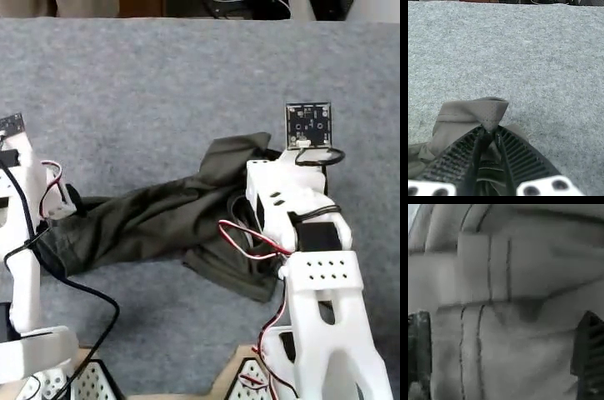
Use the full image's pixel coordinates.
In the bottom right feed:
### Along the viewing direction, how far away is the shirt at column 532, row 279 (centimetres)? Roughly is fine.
15 centimetres from the camera.

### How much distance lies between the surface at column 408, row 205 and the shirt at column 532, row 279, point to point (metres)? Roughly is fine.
Looks like 0.05 metres.

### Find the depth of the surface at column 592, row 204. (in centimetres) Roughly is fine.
Depth: 14 centimetres.

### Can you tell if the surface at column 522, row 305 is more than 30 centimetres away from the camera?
no

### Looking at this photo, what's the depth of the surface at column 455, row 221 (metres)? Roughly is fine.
That's 0.14 metres.

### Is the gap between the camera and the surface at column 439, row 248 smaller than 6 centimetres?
no

